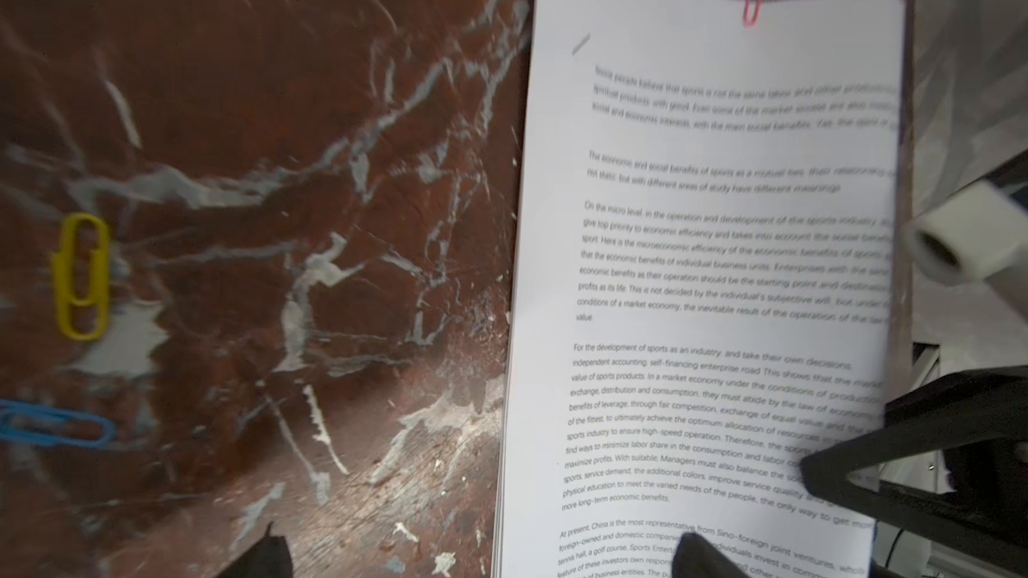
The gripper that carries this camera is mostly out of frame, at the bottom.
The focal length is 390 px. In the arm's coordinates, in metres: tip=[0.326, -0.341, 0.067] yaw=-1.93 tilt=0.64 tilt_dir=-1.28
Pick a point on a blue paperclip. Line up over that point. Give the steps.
Blue paperclip: at (52, 417)
Spot straight below the gripper: (402, 470)
Error right in the image ≈ -0.087 m
Error up in the image ≈ 0.032 m
Image right, in the arm's axes = (cos(yaw), sin(yaw)) = (cos(-1.93), sin(-1.93)) = (-0.352, -0.936)
Image up, in the arm's axes = (-sin(yaw), cos(yaw)) = (0.936, -0.352)
Move = error right * image right + error up * image up = -0.087 * (-0.352, -0.936) + 0.032 * (0.936, -0.352) = (0.061, 0.070) m
Target = tip + move = (0.326, -0.341) + (0.061, 0.070) = (0.387, -0.271) m
Distance to move = sqrt(0.061^2 + 0.070^2) = 0.093 m
Lined up to begin with (within 0.02 m)? 0.093 >= 0.02, so no
